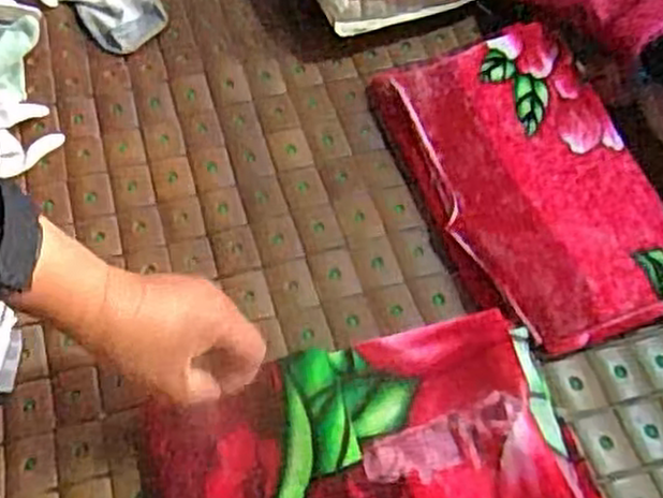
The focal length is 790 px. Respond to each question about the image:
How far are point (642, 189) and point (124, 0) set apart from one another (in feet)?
1.470

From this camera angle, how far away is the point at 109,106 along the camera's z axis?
61.5 cm

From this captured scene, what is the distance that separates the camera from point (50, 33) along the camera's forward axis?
26.09 inches

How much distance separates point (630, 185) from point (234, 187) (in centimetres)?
28.3

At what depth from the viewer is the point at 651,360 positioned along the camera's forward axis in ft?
1.843

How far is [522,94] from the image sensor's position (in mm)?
616

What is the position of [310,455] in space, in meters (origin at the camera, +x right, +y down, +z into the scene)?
(-0.014, 0.116, 0.478)

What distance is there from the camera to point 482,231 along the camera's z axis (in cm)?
56.1

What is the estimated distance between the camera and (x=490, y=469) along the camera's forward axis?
502 mm

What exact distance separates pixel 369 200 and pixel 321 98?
0.340 ft

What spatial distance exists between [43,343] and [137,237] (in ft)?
0.336

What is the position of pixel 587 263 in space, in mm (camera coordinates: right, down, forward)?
(167, 7, 554)

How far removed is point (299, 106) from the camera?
635 mm

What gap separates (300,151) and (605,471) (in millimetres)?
293

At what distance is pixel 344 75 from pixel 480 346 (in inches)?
10.15

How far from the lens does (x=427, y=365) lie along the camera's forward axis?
519 mm

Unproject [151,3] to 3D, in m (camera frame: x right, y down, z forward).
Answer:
(-0.161, -0.219, 0.674)

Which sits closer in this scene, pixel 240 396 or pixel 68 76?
pixel 240 396

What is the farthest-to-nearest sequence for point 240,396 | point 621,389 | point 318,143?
point 318,143
point 621,389
point 240,396

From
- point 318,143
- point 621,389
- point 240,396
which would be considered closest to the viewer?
point 240,396

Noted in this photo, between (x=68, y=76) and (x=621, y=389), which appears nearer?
(x=621, y=389)

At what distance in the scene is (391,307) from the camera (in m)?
0.561

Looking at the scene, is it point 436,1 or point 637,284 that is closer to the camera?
point 637,284
